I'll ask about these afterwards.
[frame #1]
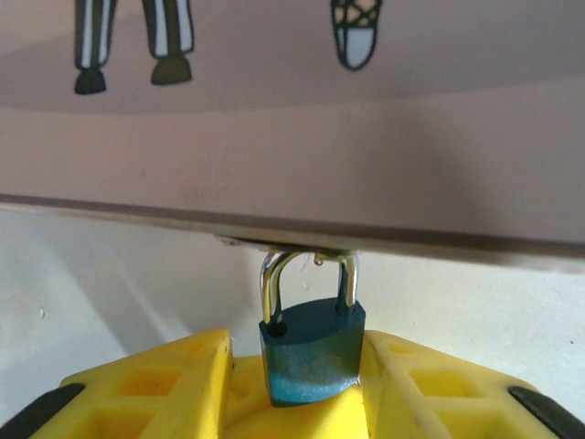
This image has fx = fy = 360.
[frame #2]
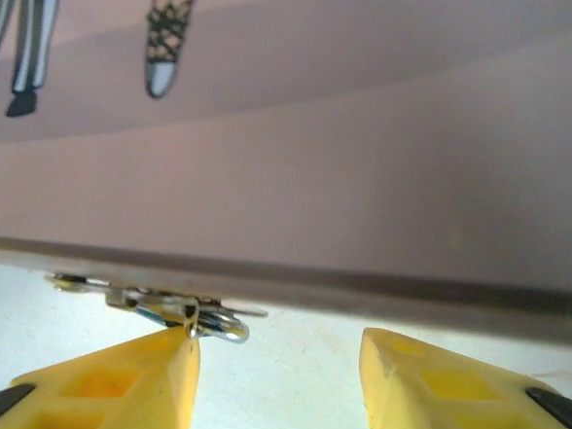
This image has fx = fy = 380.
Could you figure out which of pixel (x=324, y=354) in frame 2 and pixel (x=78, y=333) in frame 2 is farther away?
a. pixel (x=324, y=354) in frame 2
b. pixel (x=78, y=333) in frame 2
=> b
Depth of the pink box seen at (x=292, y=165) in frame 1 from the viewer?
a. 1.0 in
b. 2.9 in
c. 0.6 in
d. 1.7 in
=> d
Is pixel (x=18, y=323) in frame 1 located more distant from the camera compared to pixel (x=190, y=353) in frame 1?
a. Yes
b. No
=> a
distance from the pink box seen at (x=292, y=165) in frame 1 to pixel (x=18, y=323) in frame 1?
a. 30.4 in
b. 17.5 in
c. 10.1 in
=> c
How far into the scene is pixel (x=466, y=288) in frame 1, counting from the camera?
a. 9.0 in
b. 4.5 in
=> b
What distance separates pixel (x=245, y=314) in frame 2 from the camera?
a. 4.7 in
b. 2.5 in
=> a
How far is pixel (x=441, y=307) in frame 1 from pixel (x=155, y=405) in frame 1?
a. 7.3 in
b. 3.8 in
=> b
